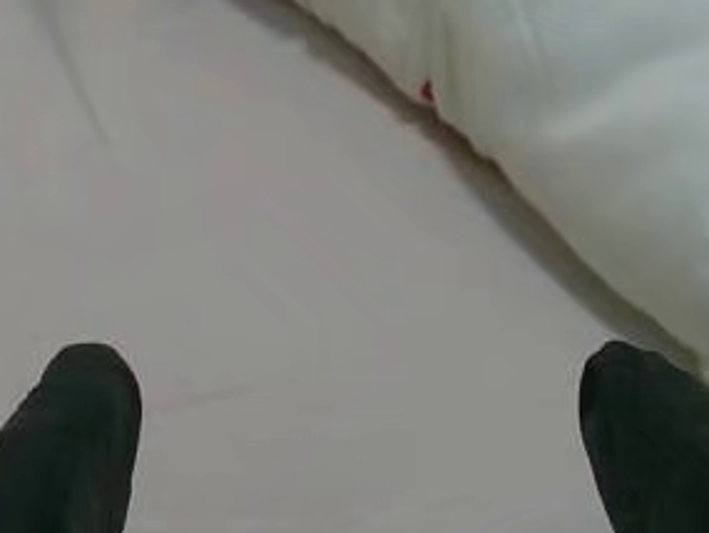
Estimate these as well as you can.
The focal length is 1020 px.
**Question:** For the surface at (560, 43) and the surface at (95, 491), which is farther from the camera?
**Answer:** surface at (560, 43)

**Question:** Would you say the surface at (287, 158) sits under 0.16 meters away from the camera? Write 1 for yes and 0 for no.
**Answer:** 0

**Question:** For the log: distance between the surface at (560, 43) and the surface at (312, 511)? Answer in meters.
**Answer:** 0.147

